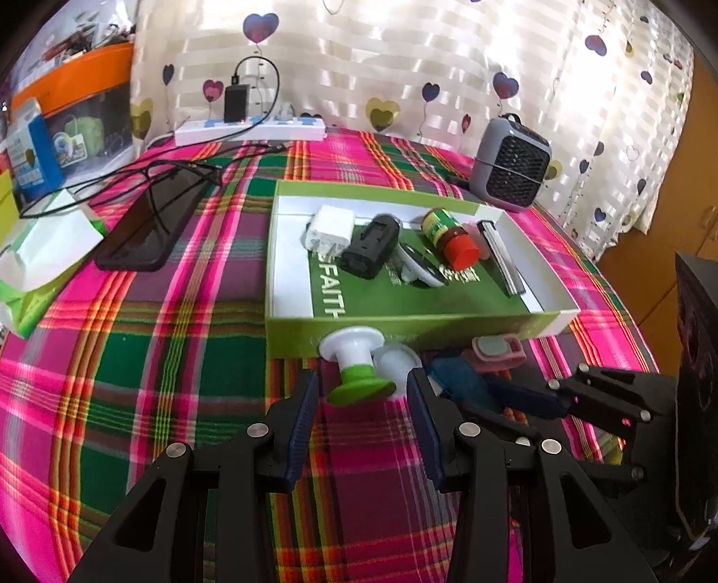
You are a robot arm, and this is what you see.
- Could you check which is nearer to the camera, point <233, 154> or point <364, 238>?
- Point <364, 238>.
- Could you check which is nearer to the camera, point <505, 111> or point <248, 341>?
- Point <248, 341>.
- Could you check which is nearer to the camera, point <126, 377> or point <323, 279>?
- Point <126, 377>.
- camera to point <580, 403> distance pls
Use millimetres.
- 107 mm.
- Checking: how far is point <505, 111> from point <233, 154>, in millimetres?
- 567 mm.
